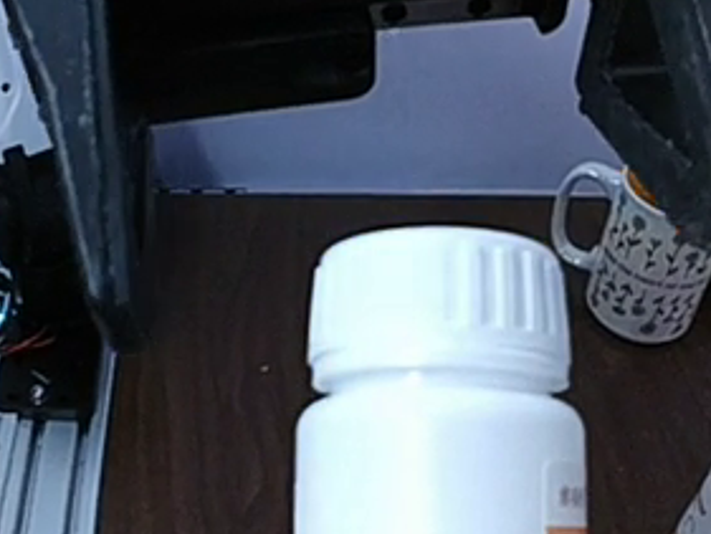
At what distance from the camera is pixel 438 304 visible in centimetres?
8.6

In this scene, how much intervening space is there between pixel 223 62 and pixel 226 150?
59.1 cm

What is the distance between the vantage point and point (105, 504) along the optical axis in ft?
1.583

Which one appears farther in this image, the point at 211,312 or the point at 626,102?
the point at 211,312

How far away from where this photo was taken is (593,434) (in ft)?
1.818

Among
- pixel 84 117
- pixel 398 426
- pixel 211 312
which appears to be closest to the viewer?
pixel 398 426

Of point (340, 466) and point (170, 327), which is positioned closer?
point (340, 466)

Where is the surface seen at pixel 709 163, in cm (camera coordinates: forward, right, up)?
(12.4, 5.5, 1.6)

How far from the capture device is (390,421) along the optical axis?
83 mm

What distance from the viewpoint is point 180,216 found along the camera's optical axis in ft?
2.292

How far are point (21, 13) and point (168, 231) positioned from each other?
1.891 ft

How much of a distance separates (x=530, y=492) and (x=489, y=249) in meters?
0.025

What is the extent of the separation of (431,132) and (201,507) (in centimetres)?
40.8

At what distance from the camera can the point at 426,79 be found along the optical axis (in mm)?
727

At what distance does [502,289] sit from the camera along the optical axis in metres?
0.087

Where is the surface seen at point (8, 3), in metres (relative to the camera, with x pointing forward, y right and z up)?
(0.117, -0.052, 0.038)

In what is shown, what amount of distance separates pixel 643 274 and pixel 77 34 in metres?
0.526

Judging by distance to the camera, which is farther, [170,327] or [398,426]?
[170,327]

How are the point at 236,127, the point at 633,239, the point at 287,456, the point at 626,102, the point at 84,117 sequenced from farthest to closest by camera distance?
the point at 236,127 → the point at 633,239 → the point at 287,456 → the point at 626,102 → the point at 84,117

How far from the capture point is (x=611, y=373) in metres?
0.598

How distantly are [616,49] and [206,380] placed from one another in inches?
17.69

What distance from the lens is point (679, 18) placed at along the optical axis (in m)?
0.126

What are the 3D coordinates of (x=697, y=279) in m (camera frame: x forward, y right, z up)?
(0.581, 0.244, -0.011)
